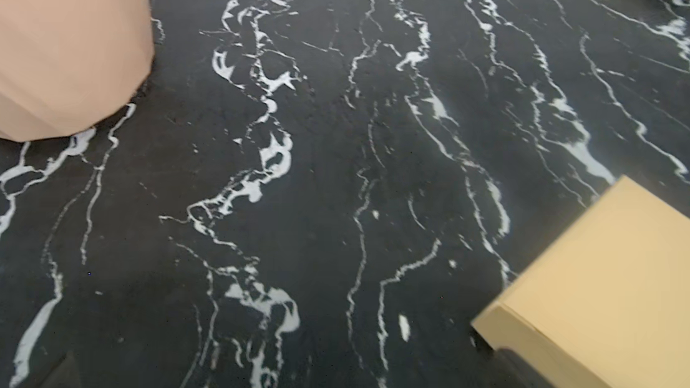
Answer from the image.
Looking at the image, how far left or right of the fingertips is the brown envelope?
right 5.3 in
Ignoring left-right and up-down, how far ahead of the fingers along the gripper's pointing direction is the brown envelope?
1.4 in
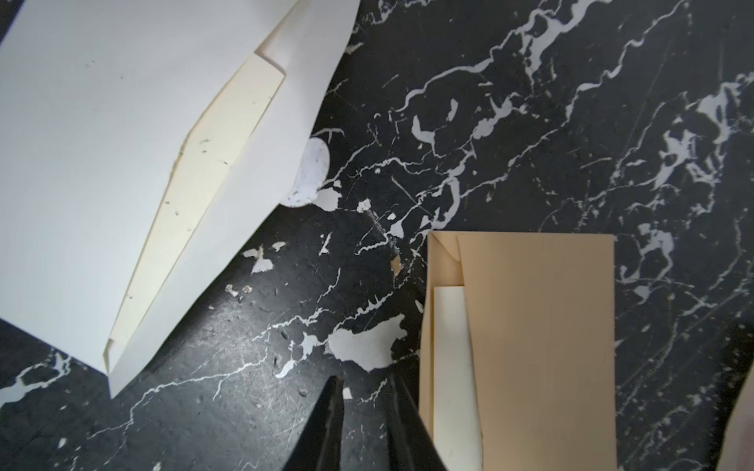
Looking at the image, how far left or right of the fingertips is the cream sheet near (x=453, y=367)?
right 1.7 in
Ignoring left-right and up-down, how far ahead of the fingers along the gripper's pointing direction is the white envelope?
2.1 in
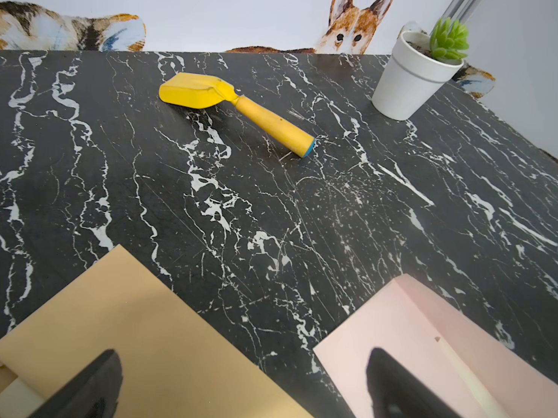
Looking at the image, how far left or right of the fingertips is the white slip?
left 5.1 in
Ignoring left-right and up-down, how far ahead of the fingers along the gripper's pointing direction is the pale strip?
2.5 in
